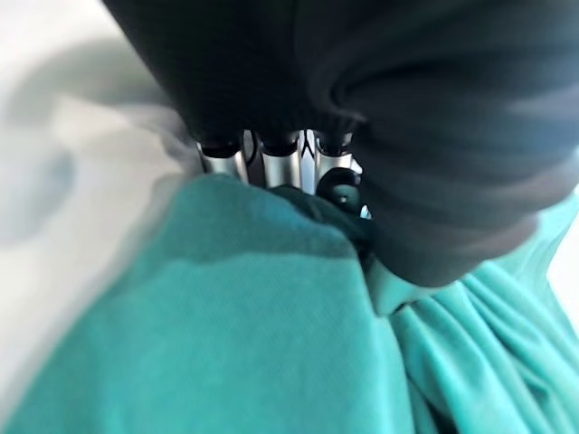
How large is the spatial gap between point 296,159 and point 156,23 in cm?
7.0

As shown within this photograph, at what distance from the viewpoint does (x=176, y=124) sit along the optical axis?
0.172 meters

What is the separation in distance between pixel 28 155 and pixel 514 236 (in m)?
0.217

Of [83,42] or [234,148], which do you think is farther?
[83,42]

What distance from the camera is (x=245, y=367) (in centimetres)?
10.3

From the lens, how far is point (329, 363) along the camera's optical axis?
0.325ft

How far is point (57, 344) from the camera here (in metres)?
0.123

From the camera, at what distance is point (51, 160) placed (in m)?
0.144

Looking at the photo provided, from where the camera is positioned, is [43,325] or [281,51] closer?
[281,51]

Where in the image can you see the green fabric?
(235, 344)

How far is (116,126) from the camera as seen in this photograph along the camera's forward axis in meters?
0.162

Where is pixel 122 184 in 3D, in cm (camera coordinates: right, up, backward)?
(-9.9, 2.3, -15.5)

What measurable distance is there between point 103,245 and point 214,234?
2.79 inches

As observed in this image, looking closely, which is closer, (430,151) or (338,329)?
(430,151)

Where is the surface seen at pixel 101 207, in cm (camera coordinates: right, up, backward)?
(-10.7, 1.0, -14.9)

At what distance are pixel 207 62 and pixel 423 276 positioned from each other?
97 millimetres

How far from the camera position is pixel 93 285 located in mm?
137

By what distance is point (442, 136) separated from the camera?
62 millimetres
